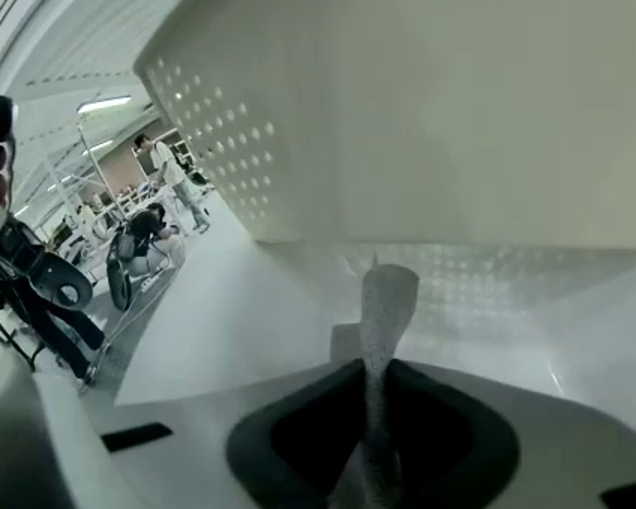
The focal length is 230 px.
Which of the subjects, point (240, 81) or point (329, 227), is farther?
point (329, 227)

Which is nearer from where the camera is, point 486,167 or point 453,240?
point 486,167

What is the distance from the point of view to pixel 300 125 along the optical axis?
87 mm

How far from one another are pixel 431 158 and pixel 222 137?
0.103 metres

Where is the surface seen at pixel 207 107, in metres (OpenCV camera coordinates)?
(-0.058, -0.071, 0.101)

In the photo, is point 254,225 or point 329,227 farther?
point 254,225

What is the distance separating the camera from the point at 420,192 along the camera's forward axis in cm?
8.5

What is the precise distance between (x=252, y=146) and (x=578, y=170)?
0.140 meters

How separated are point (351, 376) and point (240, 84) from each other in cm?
13.0

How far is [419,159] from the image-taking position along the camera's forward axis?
0.245 feet

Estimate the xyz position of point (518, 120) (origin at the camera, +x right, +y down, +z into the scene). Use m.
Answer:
(0.060, -0.044, 0.047)

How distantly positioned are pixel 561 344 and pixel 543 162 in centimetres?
16.2

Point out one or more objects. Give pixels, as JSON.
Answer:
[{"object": "grey towel", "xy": [383, 323]}]

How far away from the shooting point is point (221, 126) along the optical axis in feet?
0.351

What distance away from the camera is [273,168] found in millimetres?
113

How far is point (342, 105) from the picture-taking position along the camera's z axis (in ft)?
0.241

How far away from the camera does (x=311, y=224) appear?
132 millimetres

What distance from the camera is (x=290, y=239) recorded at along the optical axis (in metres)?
0.154
